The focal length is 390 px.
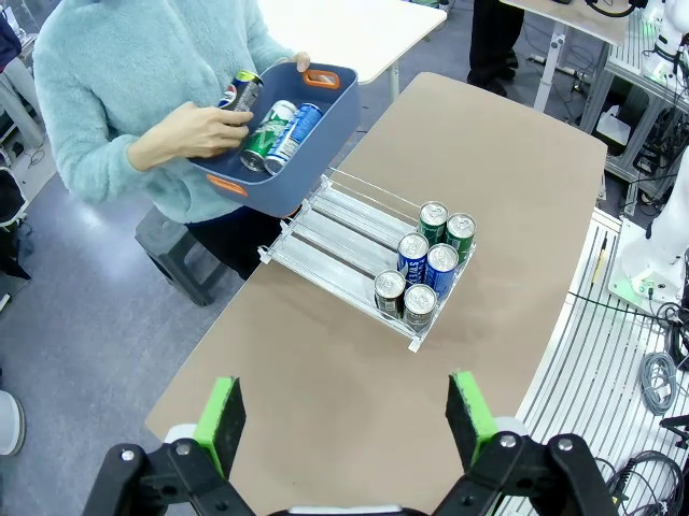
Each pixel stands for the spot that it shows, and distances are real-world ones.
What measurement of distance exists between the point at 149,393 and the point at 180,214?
1.194 metres

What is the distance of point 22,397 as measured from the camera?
5.286 ft

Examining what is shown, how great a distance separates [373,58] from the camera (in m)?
1.137

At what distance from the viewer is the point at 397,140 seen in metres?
0.934

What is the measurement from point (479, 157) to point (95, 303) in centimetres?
204.9

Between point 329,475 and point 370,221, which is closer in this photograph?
point 329,475

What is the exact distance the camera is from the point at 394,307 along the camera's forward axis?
648 millimetres

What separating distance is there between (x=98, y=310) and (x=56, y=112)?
1.681 metres

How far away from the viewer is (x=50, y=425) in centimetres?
152.7

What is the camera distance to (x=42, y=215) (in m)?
2.292

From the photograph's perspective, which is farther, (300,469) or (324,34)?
(324,34)

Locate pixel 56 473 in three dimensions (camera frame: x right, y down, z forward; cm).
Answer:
(-152.0, 111.7, 139.6)

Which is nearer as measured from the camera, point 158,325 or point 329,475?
point 329,475

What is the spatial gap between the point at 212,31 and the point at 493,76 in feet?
6.888

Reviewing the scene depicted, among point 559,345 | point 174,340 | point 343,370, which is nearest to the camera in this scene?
point 343,370

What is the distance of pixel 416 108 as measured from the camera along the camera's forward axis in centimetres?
98.5

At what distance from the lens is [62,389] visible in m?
1.627

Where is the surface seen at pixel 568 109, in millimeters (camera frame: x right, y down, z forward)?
(1494, -1020, 2158)

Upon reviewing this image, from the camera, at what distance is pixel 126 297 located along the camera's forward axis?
185.7cm

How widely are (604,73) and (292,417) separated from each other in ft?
6.166

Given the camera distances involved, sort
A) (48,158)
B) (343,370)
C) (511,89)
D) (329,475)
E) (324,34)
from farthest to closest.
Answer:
1. (48,158)
2. (511,89)
3. (324,34)
4. (343,370)
5. (329,475)

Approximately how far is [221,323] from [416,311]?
40.2 centimetres

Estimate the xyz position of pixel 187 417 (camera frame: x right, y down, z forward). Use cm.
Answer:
(-31.0, 30.8, 67.6)
